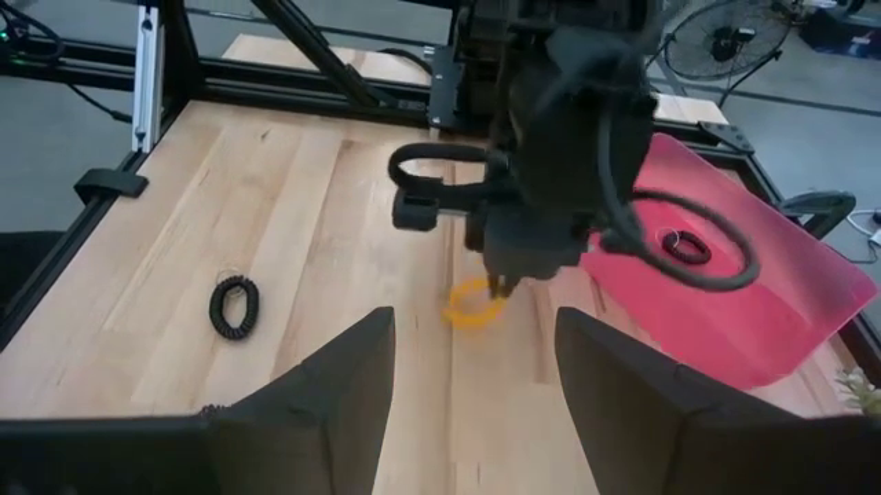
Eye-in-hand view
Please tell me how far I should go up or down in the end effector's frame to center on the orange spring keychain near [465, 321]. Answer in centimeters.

Move the gripper 14.0 cm down.

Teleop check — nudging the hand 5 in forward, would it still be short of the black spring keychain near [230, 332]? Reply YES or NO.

YES.

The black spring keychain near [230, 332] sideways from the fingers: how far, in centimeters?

17.4 cm to the left, approximately.

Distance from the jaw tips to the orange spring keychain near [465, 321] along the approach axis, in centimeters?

That'd be 25.0 cm.

